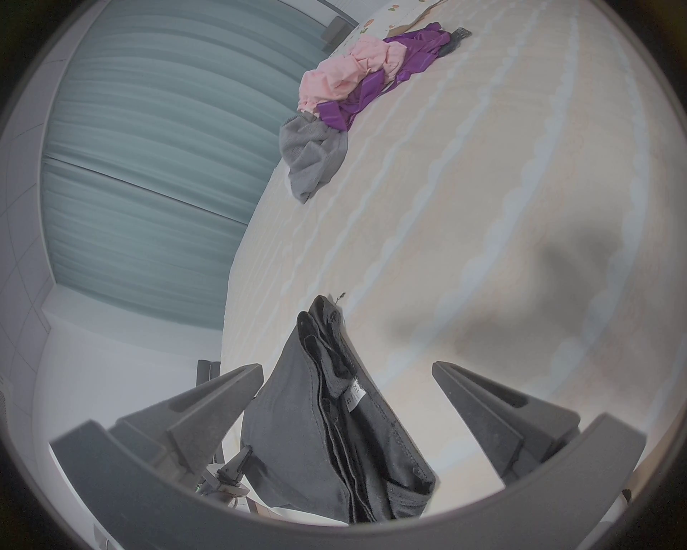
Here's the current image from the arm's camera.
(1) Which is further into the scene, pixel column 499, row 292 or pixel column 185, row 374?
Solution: Pixel column 185, row 374 sits farther back.
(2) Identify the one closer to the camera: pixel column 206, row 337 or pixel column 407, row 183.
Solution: Going with pixel column 407, row 183.
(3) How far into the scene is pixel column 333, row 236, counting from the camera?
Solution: Approximately 0.248 m.
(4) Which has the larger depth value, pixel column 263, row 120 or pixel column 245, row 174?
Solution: Pixel column 245, row 174 is deeper.
